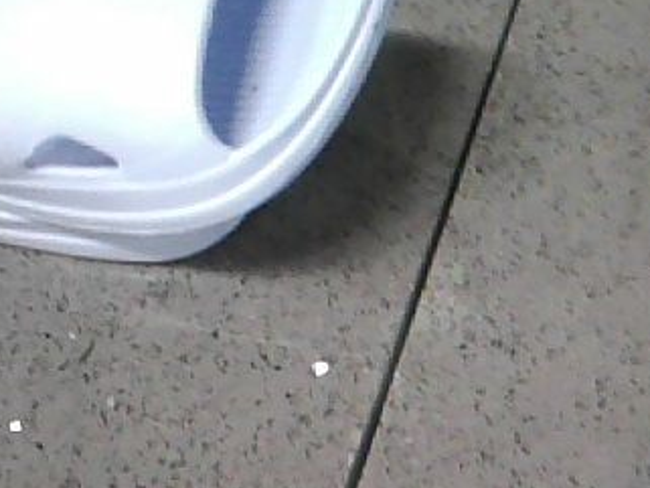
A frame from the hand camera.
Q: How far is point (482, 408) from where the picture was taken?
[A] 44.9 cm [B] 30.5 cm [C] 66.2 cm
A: B
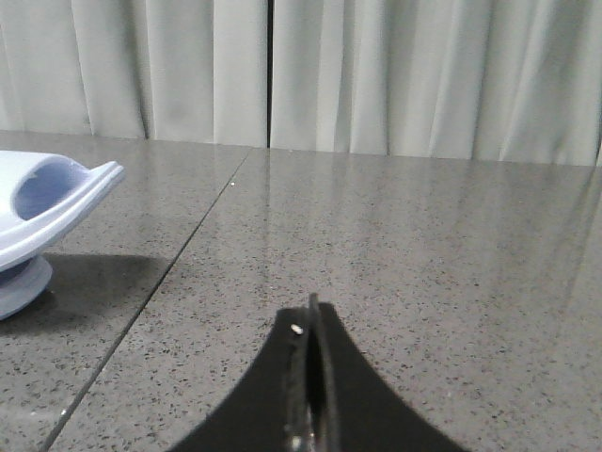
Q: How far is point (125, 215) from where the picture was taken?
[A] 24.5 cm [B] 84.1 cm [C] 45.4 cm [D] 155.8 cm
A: C
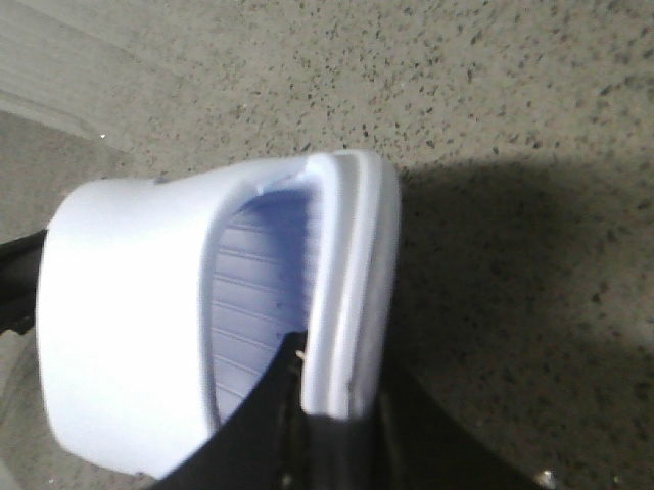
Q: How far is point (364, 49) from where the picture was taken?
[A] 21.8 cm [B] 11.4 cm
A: A
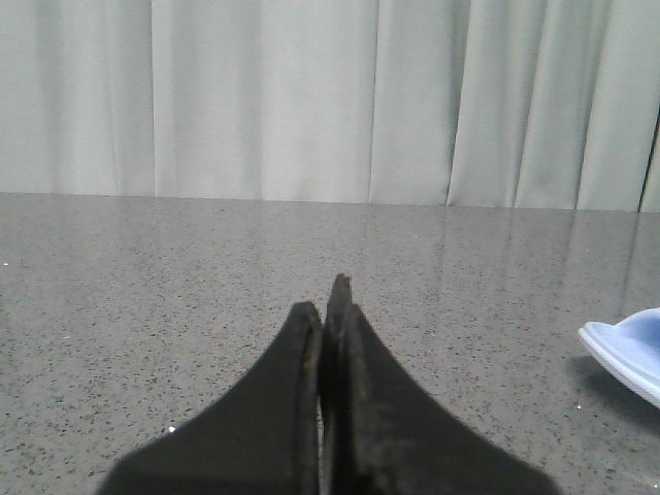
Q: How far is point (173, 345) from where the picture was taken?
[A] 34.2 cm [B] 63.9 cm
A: A
